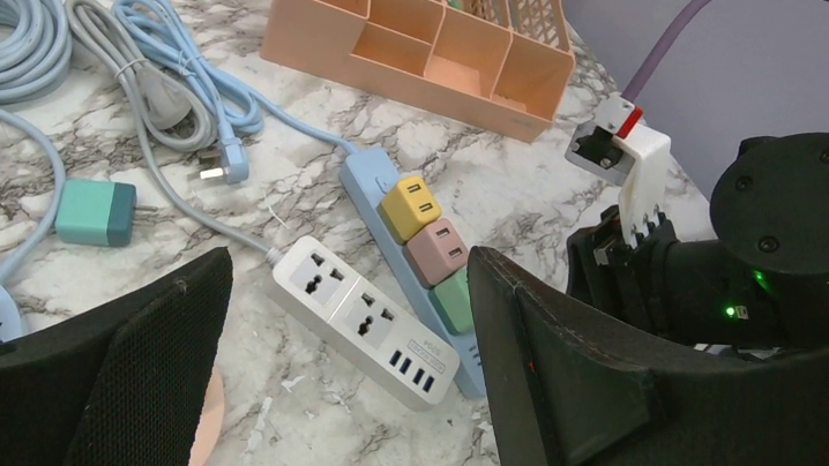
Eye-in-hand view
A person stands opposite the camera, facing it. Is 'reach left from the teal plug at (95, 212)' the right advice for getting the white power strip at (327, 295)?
yes
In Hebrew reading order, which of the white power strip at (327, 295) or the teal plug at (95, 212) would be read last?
the teal plug
